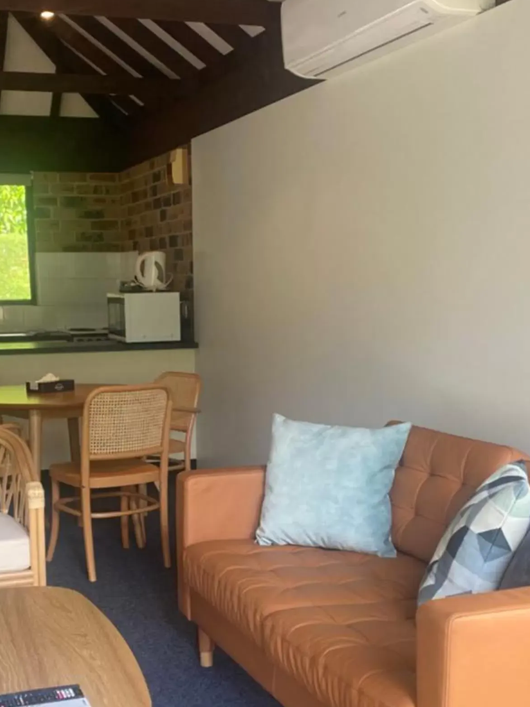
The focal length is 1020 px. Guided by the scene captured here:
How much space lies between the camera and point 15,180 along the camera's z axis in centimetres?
853

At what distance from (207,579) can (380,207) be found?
75.0 inches

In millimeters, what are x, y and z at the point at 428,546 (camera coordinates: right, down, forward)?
(511, 606, 3177)

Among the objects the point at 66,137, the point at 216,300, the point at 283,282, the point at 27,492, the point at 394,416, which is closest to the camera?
the point at 27,492

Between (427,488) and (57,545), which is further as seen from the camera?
(57,545)

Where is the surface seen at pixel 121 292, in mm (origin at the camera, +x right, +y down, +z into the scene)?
(-973, -405, 6939)

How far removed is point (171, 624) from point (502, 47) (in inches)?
94.3

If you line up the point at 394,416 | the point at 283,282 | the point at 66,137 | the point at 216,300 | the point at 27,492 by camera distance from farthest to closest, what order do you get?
1. the point at 66,137
2. the point at 216,300
3. the point at 283,282
4. the point at 394,416
5. the point at 27,492

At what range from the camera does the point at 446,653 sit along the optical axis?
2014 millimetres

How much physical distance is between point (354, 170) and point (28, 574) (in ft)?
7.72

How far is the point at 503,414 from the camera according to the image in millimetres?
3611

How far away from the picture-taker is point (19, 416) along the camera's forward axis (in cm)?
615

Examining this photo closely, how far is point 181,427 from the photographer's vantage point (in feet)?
17.9

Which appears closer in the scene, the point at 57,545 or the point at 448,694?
the point at 448,694

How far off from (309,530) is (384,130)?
1853 mm

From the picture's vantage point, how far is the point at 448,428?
3.95 metres

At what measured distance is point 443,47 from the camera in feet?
13.0

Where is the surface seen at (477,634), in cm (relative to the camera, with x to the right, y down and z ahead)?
(43, 57, 203)

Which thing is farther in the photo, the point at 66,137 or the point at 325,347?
the point at 66,137

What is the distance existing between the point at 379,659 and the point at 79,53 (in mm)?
6130

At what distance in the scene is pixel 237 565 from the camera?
3.19 m

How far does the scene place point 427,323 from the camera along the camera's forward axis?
4.09 m

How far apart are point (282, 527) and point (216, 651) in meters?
0.59
